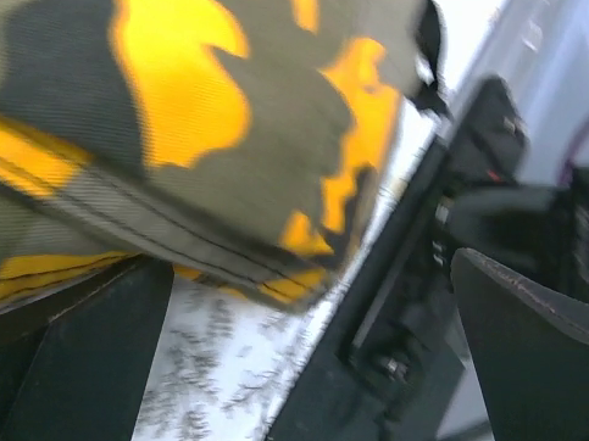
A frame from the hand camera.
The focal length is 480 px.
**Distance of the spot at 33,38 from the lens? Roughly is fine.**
9 cm, roughly.

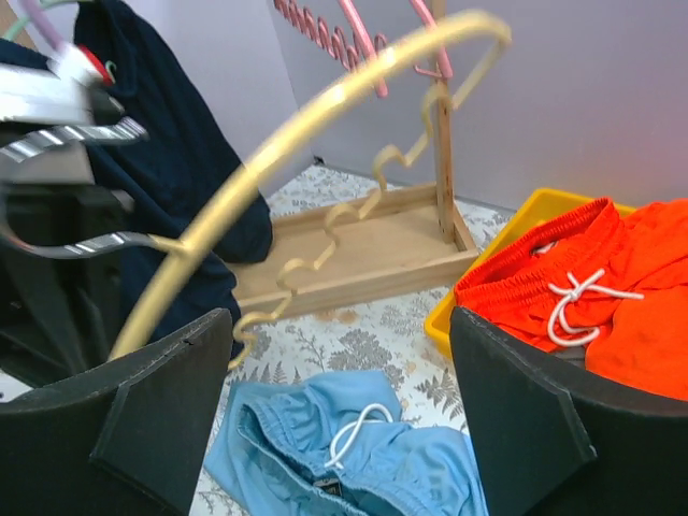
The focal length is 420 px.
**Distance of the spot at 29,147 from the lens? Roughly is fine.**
20 cm, roughly.

